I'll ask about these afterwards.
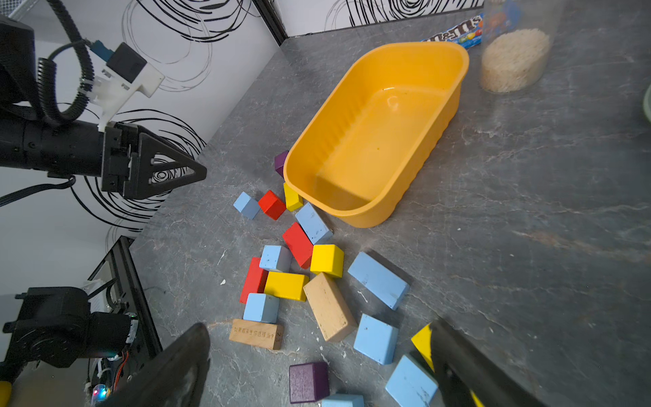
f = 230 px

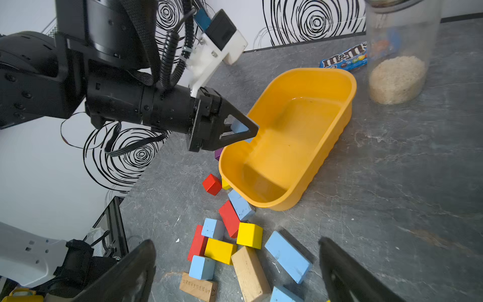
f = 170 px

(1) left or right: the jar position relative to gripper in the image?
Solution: right
